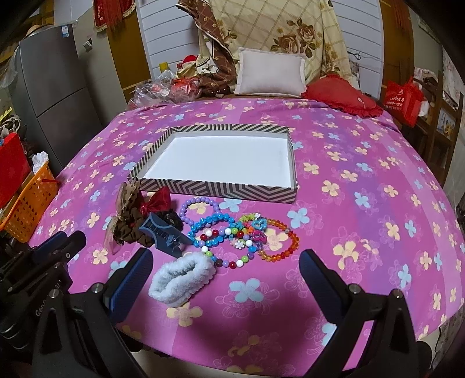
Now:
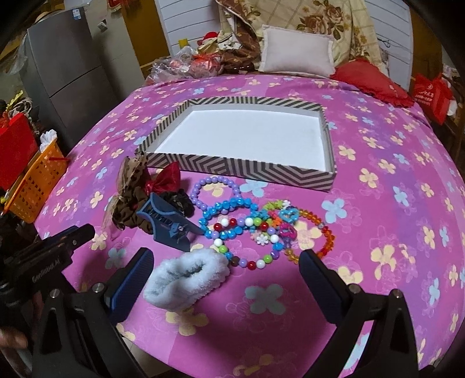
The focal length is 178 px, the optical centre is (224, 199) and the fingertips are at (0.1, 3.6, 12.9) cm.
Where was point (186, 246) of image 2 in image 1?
[179, 254]
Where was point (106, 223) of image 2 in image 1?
[107, 240]
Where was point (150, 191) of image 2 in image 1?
[145, 211]
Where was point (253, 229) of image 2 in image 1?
[231, 237]
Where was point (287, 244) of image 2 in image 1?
[259, 246]
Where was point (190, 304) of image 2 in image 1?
[186, 299]
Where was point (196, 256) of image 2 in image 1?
[189, 258]
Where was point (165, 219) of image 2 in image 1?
[162, 232]
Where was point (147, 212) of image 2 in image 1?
[148, 227]
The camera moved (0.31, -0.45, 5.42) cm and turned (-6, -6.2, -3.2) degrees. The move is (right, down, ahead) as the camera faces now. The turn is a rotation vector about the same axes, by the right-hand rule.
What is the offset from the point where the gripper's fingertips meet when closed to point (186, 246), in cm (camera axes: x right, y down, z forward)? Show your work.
In image 1: (179, 254)
Lens distortion: too large to triangulate
Estimated depth ~ 19.6 cm
Right of the camera ~ -4.3 cm
Down from the camera ~ 5.4 cm
Offset = (right, down, depth) - fingertips = (-4.3, 5.4, 19.6) - (0.1, 3.6, 12.9) = (-4.4, 1.8, 6.7) cm
Would closing now pinch that exact spot? no
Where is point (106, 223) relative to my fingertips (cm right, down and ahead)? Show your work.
In image 1: (107, 240)
Lens distortion: too large to triangulate
Estimated depth ~ 21.5 cm
Right of the camera ~ -17.0 cm
Down from the camera ~ 3.5 cm
Offset = (right, down, depth) - fingertips = (-17.0, 3.5, 21.5) - (0.1, 3.6, 12.9) = (-17.1, -0.1, 8.6) cm
Would closing now pinch that exact spot? no
